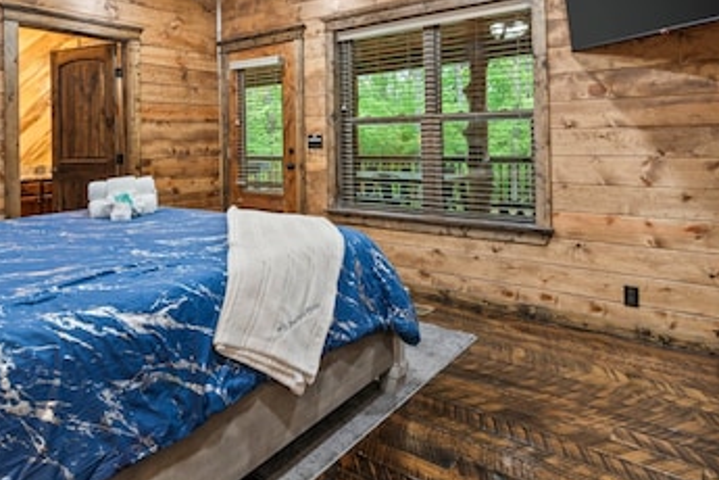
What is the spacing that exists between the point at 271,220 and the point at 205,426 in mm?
963

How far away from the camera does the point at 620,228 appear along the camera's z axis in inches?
121

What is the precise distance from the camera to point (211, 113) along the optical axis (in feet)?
16.0

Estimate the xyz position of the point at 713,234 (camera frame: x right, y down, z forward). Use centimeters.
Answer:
(190, -5, 280)

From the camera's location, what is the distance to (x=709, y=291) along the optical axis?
2865mm

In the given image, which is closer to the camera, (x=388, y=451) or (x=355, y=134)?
(x=388, y=451)

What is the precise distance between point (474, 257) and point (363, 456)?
6.30 feet

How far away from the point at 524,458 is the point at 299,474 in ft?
2.70

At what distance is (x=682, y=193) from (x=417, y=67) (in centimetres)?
195

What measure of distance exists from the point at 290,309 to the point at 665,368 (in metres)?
2.04

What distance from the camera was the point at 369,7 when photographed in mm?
3827

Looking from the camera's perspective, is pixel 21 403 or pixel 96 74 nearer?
pixel 21 403

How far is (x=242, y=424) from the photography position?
1.76 meters

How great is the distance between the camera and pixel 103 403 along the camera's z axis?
52.9 inches

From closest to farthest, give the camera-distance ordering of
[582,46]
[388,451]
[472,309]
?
[388,451] < [582,46] < [472,309]

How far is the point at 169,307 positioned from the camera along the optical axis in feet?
4.98

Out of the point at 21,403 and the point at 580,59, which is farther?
the point at 580,59

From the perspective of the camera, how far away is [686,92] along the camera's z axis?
2760 millimetres

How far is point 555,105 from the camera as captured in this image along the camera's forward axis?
317 cm

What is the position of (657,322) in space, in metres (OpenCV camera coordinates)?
(1.69, 0.43, 3.04)

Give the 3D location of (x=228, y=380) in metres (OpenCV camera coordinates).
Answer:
(-0.40, 0.41, 1.65)

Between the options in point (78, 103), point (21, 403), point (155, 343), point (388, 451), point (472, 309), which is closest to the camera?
point (21, 403)

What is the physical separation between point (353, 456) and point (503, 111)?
239 cm
